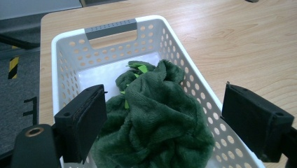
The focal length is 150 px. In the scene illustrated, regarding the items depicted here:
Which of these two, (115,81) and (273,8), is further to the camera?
(273,8)

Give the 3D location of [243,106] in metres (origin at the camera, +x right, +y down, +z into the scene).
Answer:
(0.050, 0.012, 0.079)

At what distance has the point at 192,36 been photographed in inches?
13.14

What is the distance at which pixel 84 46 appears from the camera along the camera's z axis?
0.238 metres

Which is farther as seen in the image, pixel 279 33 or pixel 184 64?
pixel 279 33

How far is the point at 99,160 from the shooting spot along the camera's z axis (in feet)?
0.523

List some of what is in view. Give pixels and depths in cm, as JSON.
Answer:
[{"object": "cloth", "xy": [158, 118], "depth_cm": 15.0}, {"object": "grey handle", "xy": [110, 29], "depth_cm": 23.0}]

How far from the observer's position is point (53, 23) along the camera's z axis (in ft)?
1.124

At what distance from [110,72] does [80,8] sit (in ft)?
0.716

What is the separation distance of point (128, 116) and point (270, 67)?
0.301m

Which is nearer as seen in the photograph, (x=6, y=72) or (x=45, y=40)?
(x=45, y=40)

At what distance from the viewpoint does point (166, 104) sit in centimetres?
16.7

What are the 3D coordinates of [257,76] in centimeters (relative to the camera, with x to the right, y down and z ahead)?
(20.3, -1.4, 28.2)

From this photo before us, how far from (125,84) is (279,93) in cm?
26.8

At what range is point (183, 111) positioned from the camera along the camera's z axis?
0.170m

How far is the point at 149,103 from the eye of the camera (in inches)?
6.04

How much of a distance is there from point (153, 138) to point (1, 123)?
1037 millimetres

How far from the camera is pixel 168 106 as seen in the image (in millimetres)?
168
